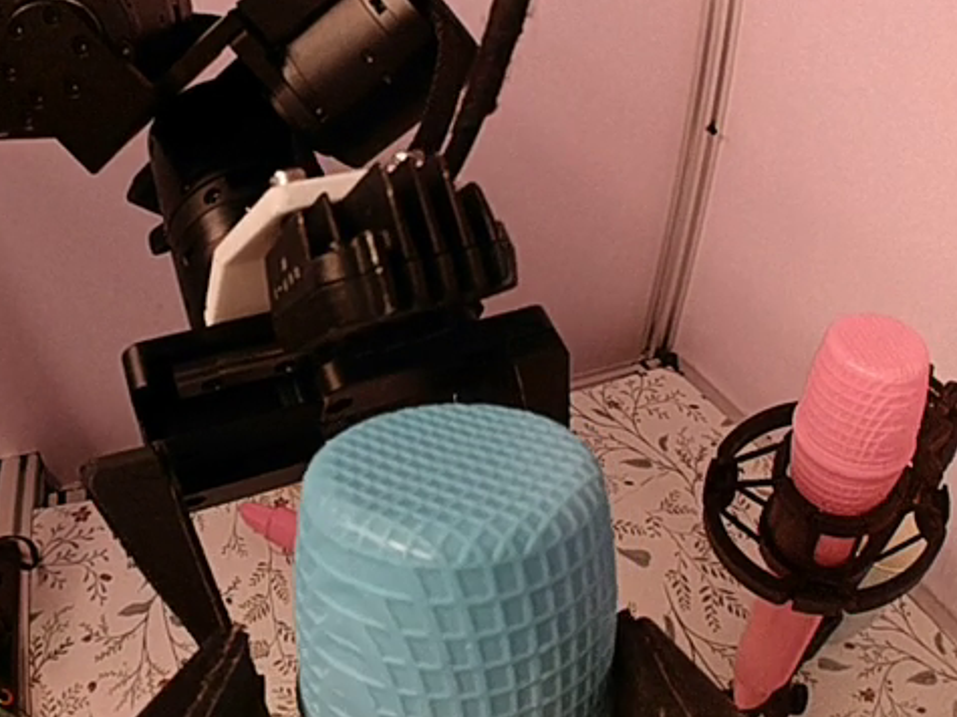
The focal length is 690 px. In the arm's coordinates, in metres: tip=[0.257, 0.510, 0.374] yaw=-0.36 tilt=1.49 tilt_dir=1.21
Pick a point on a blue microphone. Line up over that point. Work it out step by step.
Blue microphone: pixel (458, 587)
Where the gripper would land: (432, 657)
Gap right in the image ~ 0.001 m
Gap up in the image ~ -0.011 m (measured in the arm's xy plane; from this camera angle, the point appears above the landing spot)
Image right, in the arm's axes = (cos(yaw), sin(yaw)) = (cos(-0.36), sin(-0.36)) = (0.936, -0.352)
Image up, in the arm's axes = (-sin(yaw), cos(yaw)) = (0.352, 0.936)
Move = gap right * image right + gap up * image up = 0.001 * (0.936, -0.352) + (-0.011) * (0.352, 0.936) = (-0.003, -0.011) m
Goal = tip + move = (0.257, 0.510) + (-0.003, -0.011) = (0.254, 0.499) m
Length of the move = sqrt((-0.003)**2 + (-0.011)**2) = 0.011 m
Lined up to begin with (within 0.02 m)? 0.011 < 0.02, so yes
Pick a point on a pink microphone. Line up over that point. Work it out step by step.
Pink microphone: pixel (857, 419)
Where the gripper would land: (432, 657)
Gap right in the image ~ 0.129 m
Gap up in the image ~ 0.080 m
Image right, in the arm's axes = (cos(yaw), sin(yaw)) = (cos(-0.36), sin(-0.36)) = (0.936, -0.352)
Image up, in the arm's axes = (-sin(yaw), cos(yaw)) = (0.352, 0.936)
Move = gap right * image right + gap up * image up = 0.129 * (0.936, -0.352) + 0.080 * (0.352, 0.936) = (0.149, 0.029) m
Goal = tip + move = (0.257, 0.510) + (0.149, 0.029) = (0.406, 0.539) m
Length of the move = sqrt(0.149**2 + 0.029**2) = 0.152 m
Lined up to begin with (within 0.02 m)? 0.152 >= 0.02, so no
